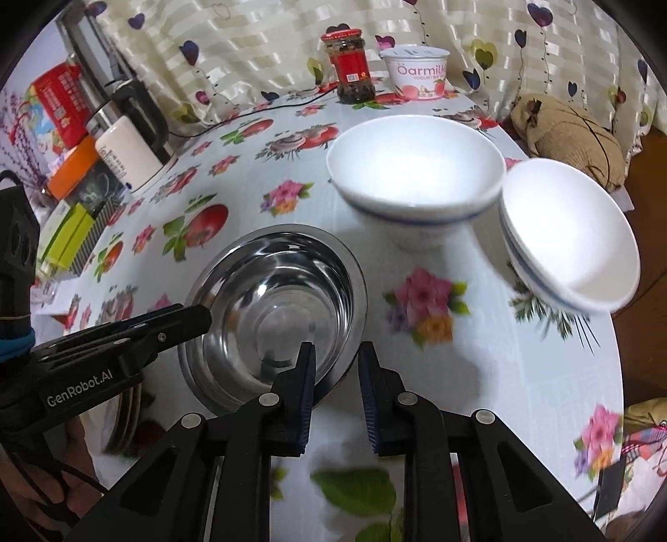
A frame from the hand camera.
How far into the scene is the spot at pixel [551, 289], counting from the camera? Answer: Maybe 91mm.
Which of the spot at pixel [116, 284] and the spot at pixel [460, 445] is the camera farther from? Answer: The spot at pixel [116, 284] sits farther back.
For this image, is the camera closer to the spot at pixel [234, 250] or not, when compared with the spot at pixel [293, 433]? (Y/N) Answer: N.
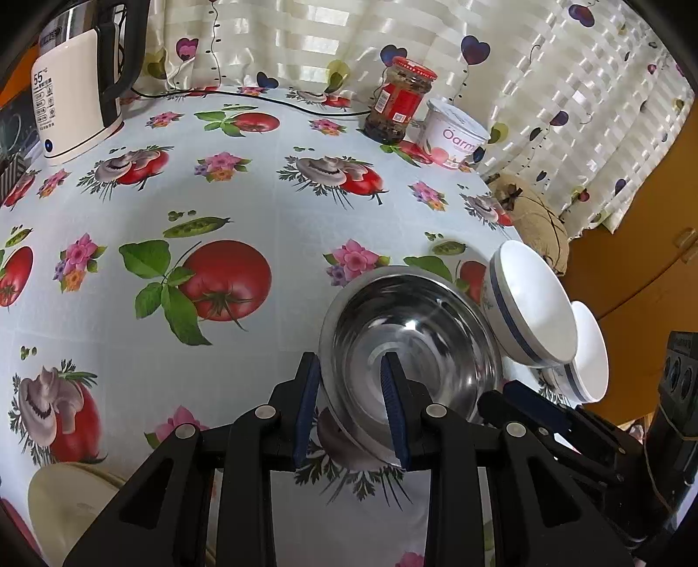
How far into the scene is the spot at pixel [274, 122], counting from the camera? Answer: Maybe 302mm.
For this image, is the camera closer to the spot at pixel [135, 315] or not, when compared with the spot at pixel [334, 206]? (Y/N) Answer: Y.
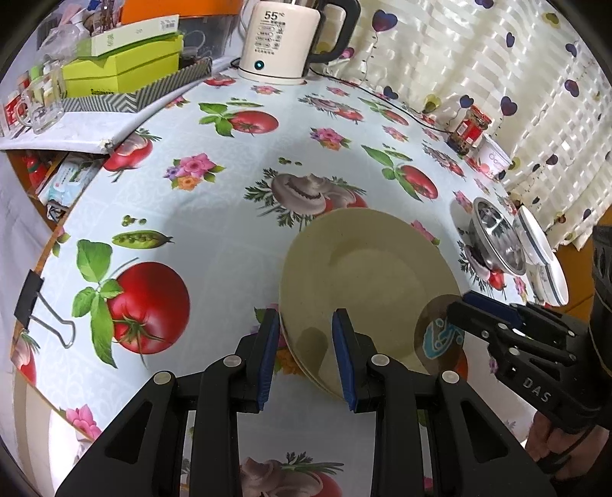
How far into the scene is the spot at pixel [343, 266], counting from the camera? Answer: Maybe 158mm.
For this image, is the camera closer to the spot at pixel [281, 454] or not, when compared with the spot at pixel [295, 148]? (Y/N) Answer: Y.
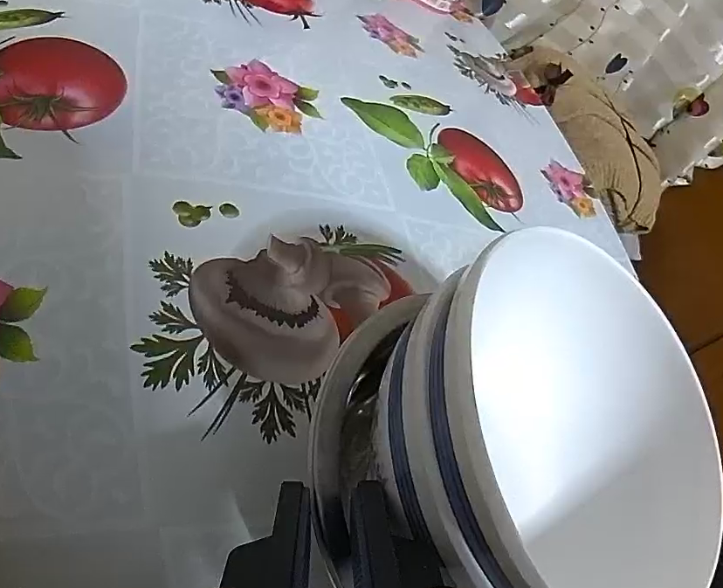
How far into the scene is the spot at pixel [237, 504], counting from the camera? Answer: Maybe 145mm.
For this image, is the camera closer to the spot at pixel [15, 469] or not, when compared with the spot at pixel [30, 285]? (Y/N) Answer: Y.
